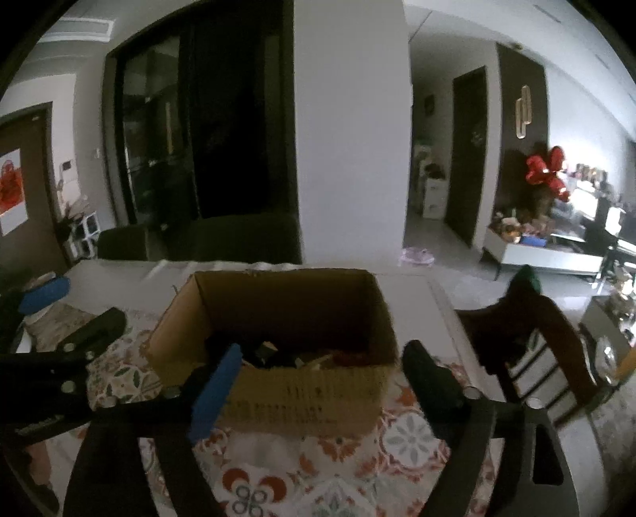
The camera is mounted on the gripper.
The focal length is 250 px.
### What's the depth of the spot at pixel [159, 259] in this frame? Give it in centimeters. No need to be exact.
approx. 171 centimeters

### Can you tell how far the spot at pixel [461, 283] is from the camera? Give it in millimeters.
approx. 1817 millimeters

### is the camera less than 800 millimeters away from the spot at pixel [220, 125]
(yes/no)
no

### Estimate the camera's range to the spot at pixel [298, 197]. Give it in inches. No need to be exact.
approx. 51 inches

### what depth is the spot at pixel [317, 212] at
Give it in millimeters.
approx. 1324 millimeters

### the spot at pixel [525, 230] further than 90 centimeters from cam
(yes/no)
yes

